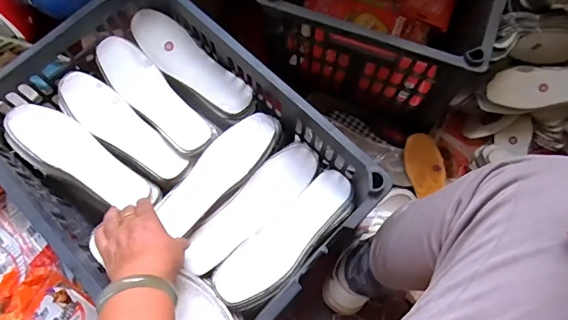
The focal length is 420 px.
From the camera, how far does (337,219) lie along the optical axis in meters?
0.57

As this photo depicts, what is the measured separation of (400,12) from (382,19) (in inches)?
2.31

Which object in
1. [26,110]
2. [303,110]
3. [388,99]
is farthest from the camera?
[388,99]

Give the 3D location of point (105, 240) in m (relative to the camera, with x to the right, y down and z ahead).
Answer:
(-0.206, 0.093, 0.483)

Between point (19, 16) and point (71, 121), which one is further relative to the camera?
point (19, 16)

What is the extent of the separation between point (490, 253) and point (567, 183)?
85mm

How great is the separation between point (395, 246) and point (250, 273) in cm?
19.0

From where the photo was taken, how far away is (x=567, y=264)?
308 mm

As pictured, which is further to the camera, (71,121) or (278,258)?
(71,121)

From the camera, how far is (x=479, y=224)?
1.237 feet

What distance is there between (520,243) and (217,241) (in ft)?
1.24

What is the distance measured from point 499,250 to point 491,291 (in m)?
0.04

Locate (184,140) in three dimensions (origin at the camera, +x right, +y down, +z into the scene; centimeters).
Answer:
(-14.6, -2.8, 61.2)

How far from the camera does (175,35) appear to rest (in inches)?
26.03

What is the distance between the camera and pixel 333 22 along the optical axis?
599mm

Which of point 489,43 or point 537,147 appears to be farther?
point 537,147

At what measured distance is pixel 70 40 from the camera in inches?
24.26

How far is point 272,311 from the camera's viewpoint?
47.1 cm

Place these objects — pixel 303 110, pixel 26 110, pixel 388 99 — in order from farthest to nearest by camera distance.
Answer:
pixel 388 99 > pixel 26 110 > pixel 303 110

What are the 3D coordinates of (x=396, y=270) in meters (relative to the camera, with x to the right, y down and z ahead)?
(0.138, 0.136, 0.516)

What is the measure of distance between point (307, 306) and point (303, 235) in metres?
0.21

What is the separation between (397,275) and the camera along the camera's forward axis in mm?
519

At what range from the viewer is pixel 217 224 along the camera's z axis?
58.4 centimetres
